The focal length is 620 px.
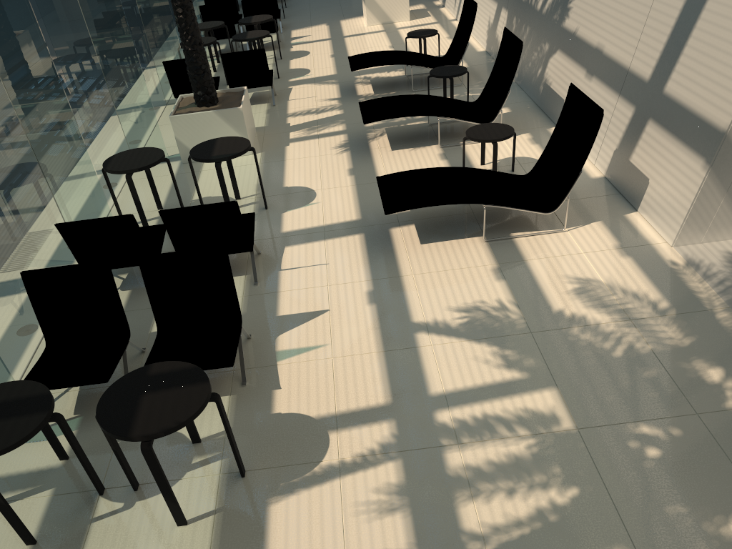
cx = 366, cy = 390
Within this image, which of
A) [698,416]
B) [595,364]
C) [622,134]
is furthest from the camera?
[622,134]

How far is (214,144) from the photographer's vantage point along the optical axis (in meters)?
7.01

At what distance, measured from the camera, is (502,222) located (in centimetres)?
658

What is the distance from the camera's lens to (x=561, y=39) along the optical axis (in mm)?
8465

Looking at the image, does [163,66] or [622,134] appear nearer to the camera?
[622,134]

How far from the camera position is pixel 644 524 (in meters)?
3.64

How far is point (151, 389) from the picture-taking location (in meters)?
3.80

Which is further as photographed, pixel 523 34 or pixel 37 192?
pixel 523 34

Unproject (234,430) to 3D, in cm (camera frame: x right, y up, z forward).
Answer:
(-96, -30, 457)

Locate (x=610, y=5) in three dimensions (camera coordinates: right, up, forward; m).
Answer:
(2.82, 4.44, 7.19)

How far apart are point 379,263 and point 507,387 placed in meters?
2.19

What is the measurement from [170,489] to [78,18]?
6816 mm

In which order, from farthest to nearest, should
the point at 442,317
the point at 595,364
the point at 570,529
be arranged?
1. the point at 442,317
2. the point at 595,364
3. the point at 570,529

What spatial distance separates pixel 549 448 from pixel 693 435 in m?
0.95

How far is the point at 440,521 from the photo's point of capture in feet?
12.4

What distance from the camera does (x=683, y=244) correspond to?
587 centimetres

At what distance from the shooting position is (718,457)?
13.0ft

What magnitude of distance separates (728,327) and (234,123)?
6.68 m

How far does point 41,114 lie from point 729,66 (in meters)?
6.10

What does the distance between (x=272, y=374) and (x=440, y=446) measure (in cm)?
156

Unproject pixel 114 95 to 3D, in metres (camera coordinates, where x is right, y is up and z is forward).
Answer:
(-3.37, 3.96, 8.37)

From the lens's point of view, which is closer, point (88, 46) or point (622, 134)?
point (622, 134)

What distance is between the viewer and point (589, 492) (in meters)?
3.85
